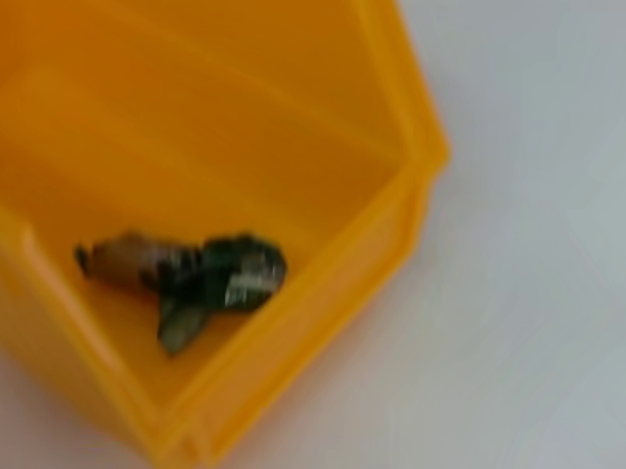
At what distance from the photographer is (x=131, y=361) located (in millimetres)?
329

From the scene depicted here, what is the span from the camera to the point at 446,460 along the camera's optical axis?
0.30 metres

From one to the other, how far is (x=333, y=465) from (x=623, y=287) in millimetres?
127

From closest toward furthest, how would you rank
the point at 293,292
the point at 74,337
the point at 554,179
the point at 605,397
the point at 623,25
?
1. the point at 74,337
2. the point at 293,292
3. the point at 605,397
4. the point at 554,179
5. the point at 623,25

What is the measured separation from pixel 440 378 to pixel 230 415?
85 mm

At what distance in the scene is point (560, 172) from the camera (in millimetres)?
387

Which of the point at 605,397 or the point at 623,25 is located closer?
the point at 605,397

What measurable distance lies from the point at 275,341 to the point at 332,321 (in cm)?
3.3

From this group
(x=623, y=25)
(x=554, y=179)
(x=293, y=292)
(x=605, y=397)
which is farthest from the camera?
(x=623, y=25)

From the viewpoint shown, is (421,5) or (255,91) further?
(421,5)

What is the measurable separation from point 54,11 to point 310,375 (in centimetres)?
18.3

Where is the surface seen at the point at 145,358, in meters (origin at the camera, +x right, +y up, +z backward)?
(-0.059, -0.044, -0.330)

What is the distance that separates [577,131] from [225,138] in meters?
0.15

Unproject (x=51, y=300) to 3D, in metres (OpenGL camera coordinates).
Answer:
(-0.062, -0.016, -0.221)

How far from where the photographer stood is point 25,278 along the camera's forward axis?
0.720 feet

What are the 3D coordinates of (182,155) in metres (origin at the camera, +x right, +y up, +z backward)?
(-0.054, 0.033, -0.387)

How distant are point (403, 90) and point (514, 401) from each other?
11.1 cm

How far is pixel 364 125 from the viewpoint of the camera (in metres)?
0.31

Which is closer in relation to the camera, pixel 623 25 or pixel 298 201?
pixel 298 201

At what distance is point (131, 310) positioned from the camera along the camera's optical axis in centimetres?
34.3

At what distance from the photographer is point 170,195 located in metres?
0.38

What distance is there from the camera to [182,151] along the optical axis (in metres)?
0.39

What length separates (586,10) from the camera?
451mm
